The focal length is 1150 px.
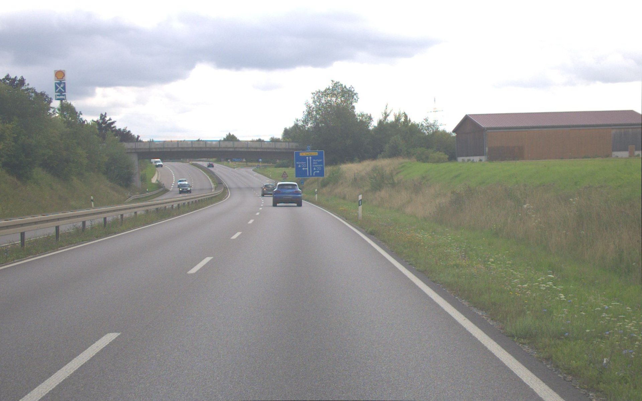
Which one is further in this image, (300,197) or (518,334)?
(300,197)

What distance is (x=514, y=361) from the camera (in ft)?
32.0

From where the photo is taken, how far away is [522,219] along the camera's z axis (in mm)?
31939

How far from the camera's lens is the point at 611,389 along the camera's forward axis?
8.51 m

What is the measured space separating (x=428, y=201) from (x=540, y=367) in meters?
47.8

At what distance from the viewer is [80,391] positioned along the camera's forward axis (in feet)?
27.4

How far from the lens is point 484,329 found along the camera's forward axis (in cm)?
1186

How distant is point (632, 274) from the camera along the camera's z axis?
19.2m

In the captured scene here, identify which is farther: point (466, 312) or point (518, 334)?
point (466, 312)

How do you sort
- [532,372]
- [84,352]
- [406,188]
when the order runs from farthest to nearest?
[406,188]
[84,352]
[532,372]

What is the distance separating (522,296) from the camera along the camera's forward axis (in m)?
14.7

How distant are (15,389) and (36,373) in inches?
31.8

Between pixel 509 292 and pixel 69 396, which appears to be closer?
pixel 69 396

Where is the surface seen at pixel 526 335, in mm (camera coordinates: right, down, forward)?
(2033, 1347, 11200)

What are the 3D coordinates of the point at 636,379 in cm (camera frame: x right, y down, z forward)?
(241, 138, 869)

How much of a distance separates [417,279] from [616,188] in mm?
13231

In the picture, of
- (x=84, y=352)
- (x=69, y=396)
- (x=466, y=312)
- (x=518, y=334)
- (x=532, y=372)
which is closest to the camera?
(x=69, y=396)

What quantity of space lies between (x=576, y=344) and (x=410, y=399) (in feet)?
10.6

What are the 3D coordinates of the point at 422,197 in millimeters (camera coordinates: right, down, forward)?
(5548, 87, 61127)

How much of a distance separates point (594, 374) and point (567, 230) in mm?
17850

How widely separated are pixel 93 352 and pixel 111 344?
1.80 feet

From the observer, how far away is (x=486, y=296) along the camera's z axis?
14906 millimetres

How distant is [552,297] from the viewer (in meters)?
14.6
